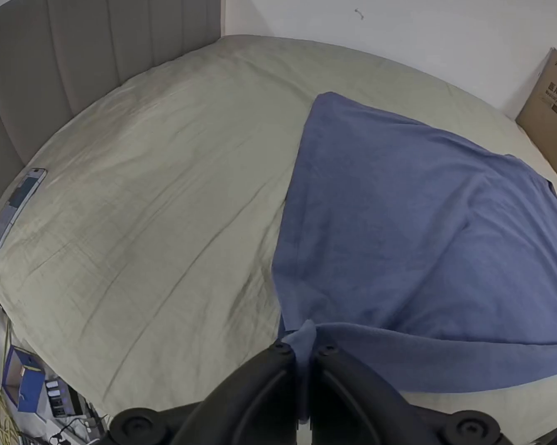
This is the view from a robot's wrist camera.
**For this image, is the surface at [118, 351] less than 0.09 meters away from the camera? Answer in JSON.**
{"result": false}

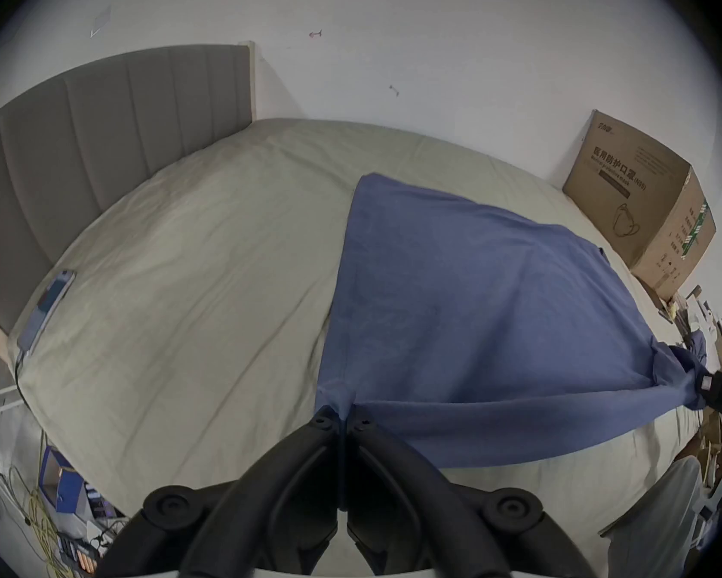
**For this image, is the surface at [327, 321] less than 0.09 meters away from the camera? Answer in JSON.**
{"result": false}

